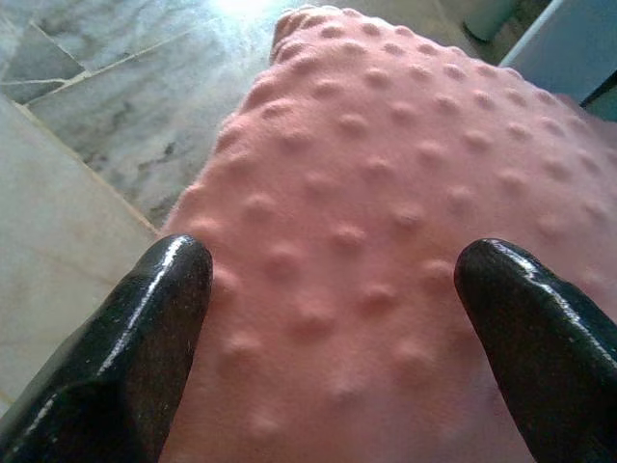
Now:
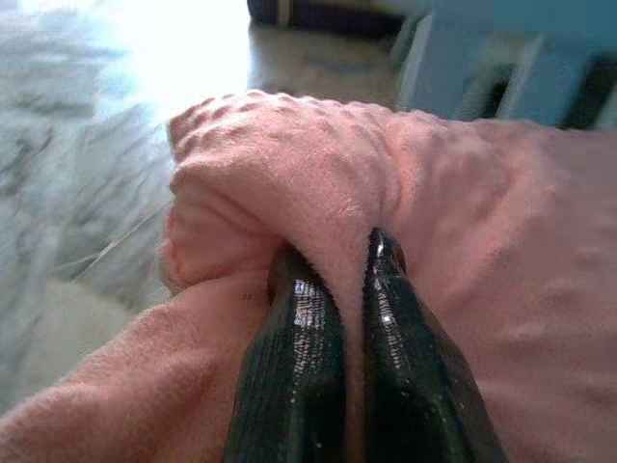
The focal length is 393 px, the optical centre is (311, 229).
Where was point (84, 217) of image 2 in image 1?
[57, 25]
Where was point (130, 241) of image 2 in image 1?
[110, 77]
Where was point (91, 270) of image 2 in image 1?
[51, 98]
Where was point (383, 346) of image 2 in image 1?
on the gripper
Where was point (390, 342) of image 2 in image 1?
moved
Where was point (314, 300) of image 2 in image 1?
moved
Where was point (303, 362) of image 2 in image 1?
moved
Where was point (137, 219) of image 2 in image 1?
[126, 51]
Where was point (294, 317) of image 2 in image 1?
moved
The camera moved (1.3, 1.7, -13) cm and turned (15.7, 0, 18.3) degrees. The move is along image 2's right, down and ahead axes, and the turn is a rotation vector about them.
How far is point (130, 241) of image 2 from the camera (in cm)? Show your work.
Match in image 1: (110, 77)
Lens distortion: small
With the camera's turn undone = (110, 77) rotated by (-15.7, 0, -18.3) degrees = (99, 256)
Parallax in x = 99 - 130 = -31 px
Pixels from centre = 99 - 311 = -212 px
Depth = (focal length × move right - pixels from centre × move ahead) / parallax = (393 × 1.3 - (-212) × (-13)) / (-31) = (510.9 - 2756) / (-31) = -2245.1 / (-31) = 72.4 cm
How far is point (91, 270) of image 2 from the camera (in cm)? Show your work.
Match in image 1: (51, 98)
Lens distortion: small
With the camera's turn undone = (51, 98) rotated by (-15.7, 0, -18.3) degrees = (47, 293)
Parallax in x = 47 - 91 = -44 px
Pixels from centre = 47 - 311 = -264 px
Depth = (focal length × move right - pixels from centre × move ahead) / parallax = (393 × 1.3 - (-264) × (-13)) / (-44) = (510.9 - 3432) / (-44) = -2921.1 / (-44) = 66.4 cm
